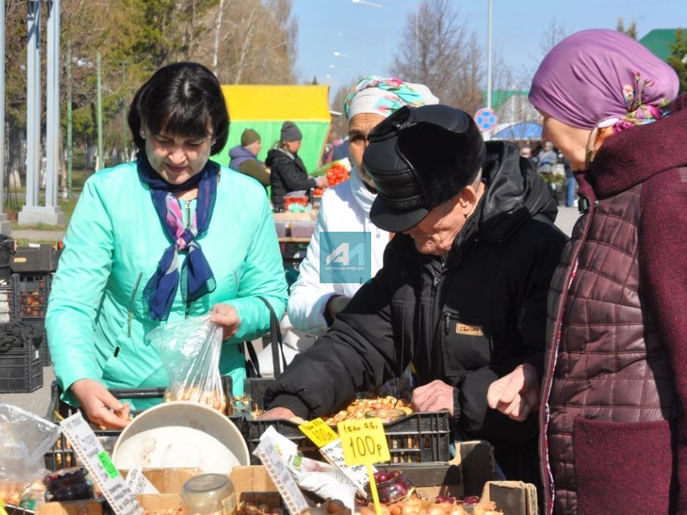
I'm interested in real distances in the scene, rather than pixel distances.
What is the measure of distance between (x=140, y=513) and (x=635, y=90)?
1.64m

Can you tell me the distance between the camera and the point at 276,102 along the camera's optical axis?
26.0 metres

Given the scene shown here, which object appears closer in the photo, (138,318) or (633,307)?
(633,307)

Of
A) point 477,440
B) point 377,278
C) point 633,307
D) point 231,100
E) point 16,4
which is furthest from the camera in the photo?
point 231,100

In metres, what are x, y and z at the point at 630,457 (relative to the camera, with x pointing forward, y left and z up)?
(2.26, -0.71, -0.50)

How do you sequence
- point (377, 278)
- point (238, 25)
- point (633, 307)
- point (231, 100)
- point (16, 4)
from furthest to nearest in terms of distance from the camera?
point (238, 25) > point (231, 100) > point (16, 4) > point (377, 278) > point (633, 307)

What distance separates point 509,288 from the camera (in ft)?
9.01

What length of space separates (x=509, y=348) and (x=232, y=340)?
3.50 feet

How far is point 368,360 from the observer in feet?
10.1

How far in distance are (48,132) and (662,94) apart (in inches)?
644

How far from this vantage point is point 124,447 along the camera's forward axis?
2.57 m

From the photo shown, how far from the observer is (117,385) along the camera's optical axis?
10.7 feet

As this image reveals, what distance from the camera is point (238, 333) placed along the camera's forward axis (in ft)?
10.7

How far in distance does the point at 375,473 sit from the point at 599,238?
86 centimetres

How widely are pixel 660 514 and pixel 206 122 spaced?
1898mm

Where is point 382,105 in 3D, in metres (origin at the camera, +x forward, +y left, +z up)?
(3.65, -0.16, 0.61)

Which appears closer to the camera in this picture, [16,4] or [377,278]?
[377,278]

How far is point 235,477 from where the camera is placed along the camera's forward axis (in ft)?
8.10

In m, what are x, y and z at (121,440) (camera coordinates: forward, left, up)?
(2.56, 0.62, -0.51)

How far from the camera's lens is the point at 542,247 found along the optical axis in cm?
274

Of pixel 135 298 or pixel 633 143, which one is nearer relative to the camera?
pixel 633 143

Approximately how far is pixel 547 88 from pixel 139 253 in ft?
5.02

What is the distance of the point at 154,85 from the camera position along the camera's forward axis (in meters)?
3.10
